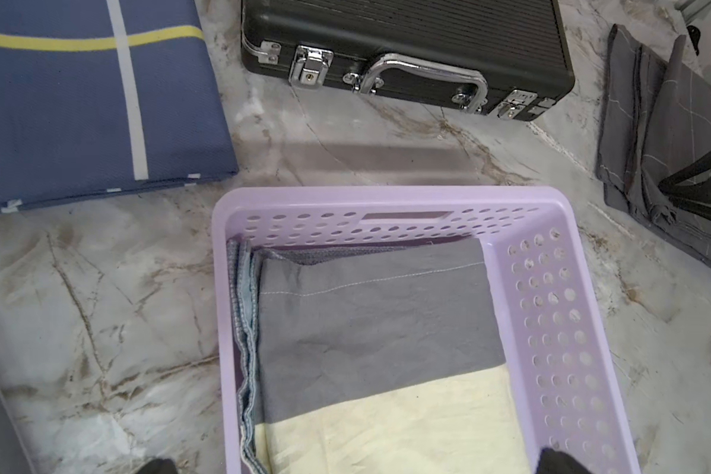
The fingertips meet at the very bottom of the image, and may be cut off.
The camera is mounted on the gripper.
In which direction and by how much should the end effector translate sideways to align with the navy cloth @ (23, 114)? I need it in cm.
21cm to the left, approximately.

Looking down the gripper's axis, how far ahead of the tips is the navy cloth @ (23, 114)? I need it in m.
Close to 0.19m.

